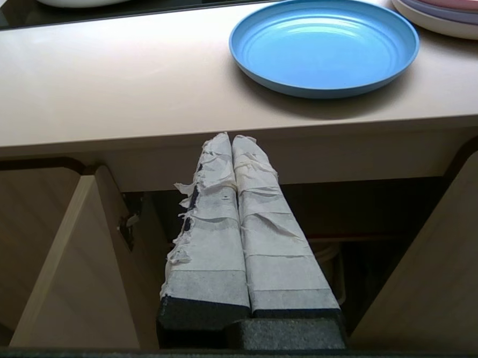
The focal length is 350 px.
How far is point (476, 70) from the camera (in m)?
0.350
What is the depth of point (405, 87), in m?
0.344
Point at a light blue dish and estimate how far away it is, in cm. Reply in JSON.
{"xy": [324, 44], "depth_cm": 40.9}
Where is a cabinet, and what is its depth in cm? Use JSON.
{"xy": [82, 261], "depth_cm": 34.9}
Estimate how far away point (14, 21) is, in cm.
56.9
